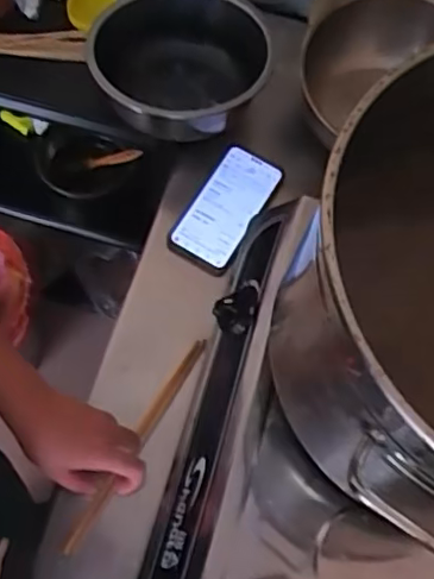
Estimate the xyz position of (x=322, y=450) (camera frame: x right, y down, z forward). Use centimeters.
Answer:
(9.3, 14.2, 61.7)

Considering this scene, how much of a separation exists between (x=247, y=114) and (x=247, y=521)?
524mm

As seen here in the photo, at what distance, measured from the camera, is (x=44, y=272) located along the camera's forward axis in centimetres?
151.4

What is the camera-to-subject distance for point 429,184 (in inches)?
26.26

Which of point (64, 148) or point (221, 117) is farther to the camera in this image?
point (64, 148)

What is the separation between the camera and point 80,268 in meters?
1.475

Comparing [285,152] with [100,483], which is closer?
[100,483]

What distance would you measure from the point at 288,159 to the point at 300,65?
125mm

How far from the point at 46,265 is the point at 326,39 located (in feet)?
2.709

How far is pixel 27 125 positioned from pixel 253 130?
503mm

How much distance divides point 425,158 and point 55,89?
50.6 cm

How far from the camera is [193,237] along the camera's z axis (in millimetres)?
842

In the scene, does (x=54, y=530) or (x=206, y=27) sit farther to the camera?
(x=206, y=27)

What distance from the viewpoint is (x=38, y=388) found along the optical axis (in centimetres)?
63.7

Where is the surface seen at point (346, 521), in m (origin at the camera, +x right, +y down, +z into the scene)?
(0.123, 0.222, 0.671)

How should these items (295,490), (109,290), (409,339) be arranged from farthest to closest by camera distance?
(109,290) > (295,490) > (409,339)

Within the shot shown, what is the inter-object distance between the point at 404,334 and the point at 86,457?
1.053 ft

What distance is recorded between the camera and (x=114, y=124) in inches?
35.16

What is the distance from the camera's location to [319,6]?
3.063 ft

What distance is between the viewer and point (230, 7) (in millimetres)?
893

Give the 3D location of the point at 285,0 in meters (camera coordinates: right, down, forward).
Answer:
(0.098, -0.414, 1.001)

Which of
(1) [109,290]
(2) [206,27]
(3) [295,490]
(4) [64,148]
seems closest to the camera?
(3) [295,490]

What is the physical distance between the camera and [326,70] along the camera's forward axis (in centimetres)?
95.0
